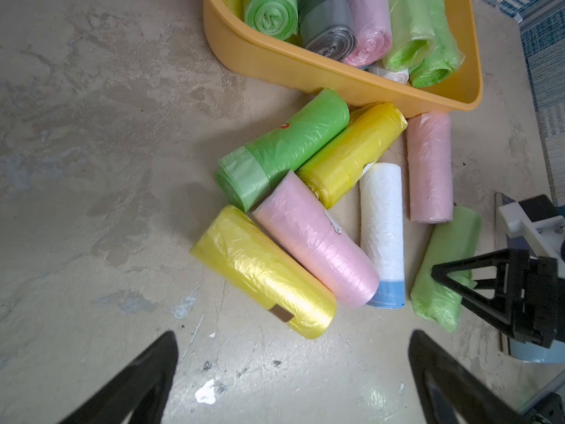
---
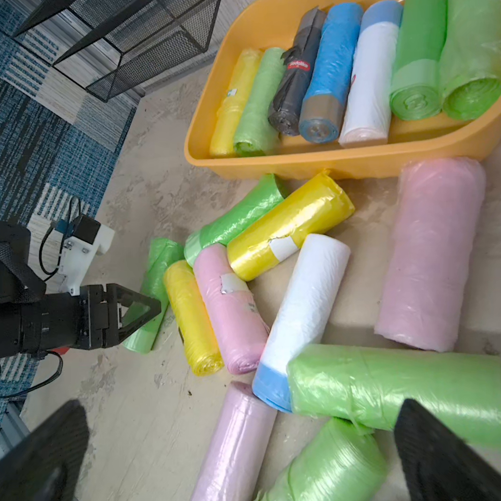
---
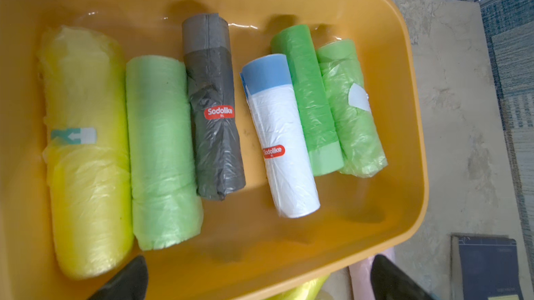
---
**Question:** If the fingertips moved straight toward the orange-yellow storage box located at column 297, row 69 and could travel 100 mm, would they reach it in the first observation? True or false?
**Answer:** false

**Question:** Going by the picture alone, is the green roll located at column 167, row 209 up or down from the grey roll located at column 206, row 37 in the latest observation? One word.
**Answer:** down

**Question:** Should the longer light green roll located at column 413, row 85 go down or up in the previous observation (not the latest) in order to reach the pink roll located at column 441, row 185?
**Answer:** down

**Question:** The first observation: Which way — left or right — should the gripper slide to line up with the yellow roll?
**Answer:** left

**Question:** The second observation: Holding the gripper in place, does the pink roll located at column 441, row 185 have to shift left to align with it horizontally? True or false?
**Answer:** true

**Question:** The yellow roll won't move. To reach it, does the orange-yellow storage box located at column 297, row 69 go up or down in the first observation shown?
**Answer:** down

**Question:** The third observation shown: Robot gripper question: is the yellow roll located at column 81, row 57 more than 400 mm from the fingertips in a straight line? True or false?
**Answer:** false

